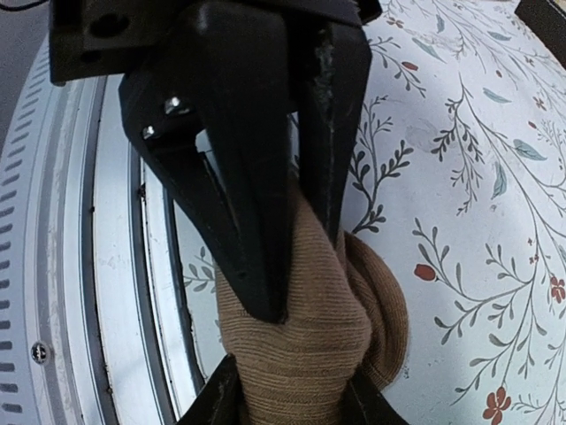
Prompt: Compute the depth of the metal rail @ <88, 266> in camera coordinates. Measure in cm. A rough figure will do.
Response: 12

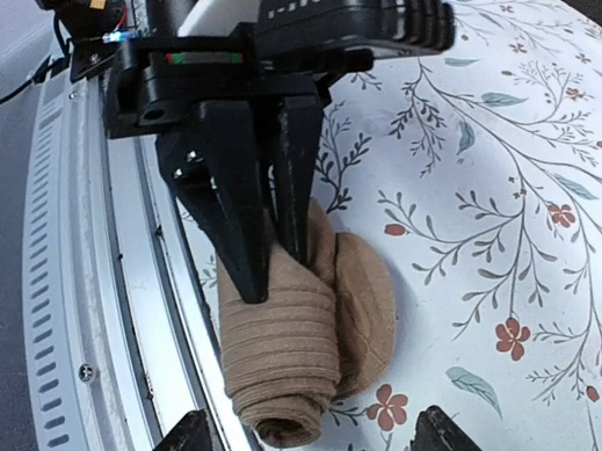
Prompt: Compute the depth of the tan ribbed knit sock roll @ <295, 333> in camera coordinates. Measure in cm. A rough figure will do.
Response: 14

